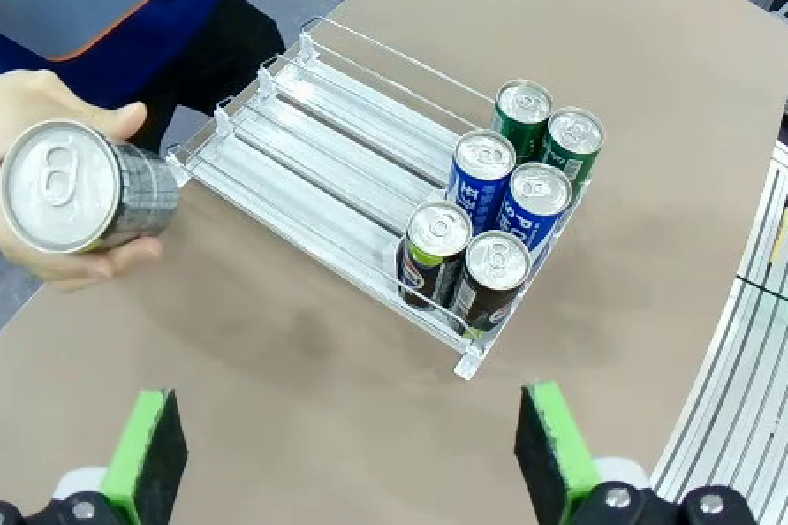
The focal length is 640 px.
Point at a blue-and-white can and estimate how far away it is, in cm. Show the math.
Pixel: (539, 191)
Edges: (512, 234), (554, 169)
Apparent span = √((554 − 512)² + (234 − 169)²) = 77 px
Actual span ≈ 6.4 cm
Depth = focal length × actual span ÷ apparent span = 640 × 6.4 ÷ 77 = 53.2 cm
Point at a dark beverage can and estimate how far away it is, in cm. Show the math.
Pixel: (430, 253)
Edges: (402, 244), (462, 264)
Apparent span = √((462 − 402)² + (264 − 244)²) = 63 px
Actual span ≈ 5.1 cm
Depth = focal length × actual span ÷ apparent span = 640 × 5.1 ÷ 63 = 51.8 cm
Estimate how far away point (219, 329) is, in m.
0.585
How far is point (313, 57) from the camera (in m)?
0.759
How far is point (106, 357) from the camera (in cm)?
56.8
